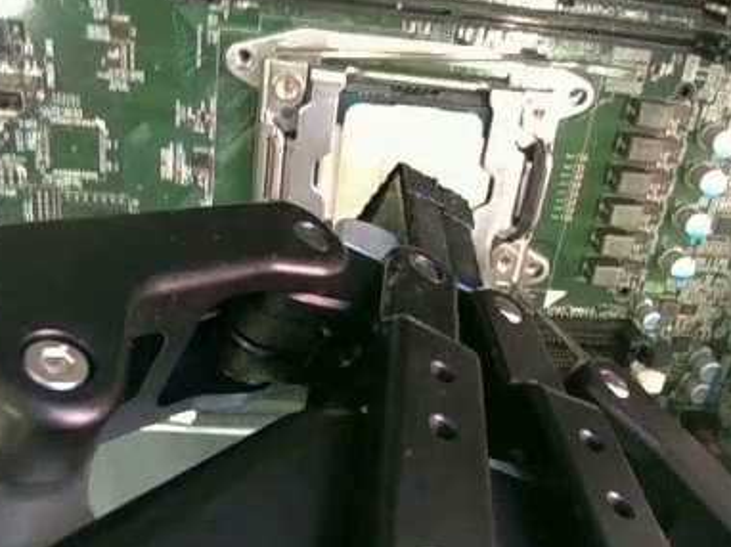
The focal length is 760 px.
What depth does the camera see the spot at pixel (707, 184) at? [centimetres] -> The spot at pixel (707, 184) has a depth from the camera of 22.4 centimetres.
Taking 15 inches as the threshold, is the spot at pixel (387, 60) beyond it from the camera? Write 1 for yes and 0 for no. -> 0
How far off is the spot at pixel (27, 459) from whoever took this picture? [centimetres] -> The spot at pixel (27, 459) sits 6.9 centimetres from the camera.
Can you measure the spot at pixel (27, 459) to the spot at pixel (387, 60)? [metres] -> The spot at pixel (387, 60) lies at a distance from the spot at pixel (27, 459) of about 0.160 metres.
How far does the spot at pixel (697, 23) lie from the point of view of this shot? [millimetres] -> The camera sees the spot at pixel (697, 23) at a depth of 206 millimetres.
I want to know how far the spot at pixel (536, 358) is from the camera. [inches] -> From the viewpoint of this photo, the spot at pixel (536, 358) is 4.7 inches away.
